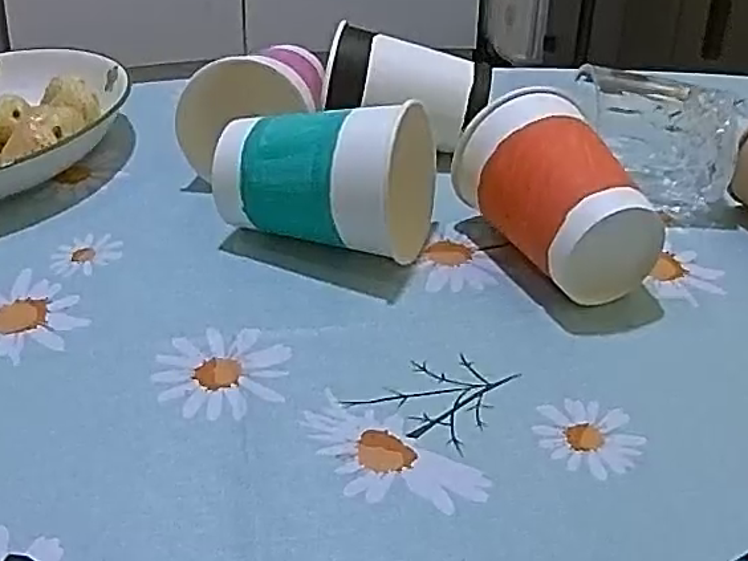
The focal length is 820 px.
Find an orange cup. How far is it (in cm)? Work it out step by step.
Position in the image: (559, 208)
Opposite edges: (512, 246), (609, 150)
Span in pixels = sqrt((609 - 512)^2 + (246 - 150)^2) = 136 px
Real span ≈ 6.2 cm
Depth = focal length * real span / span in pixels = 820 * 6.2 / 136 = 37.4 cm
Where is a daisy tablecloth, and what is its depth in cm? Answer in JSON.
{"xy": [253, 511], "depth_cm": 26.7}
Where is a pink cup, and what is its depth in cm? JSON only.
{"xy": [247, 94], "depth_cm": 40.3}
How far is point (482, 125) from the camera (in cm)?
38.0
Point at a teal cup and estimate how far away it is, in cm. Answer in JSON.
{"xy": [322, 181], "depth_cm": 35.1}
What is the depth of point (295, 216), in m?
0.366
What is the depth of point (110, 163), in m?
0.461
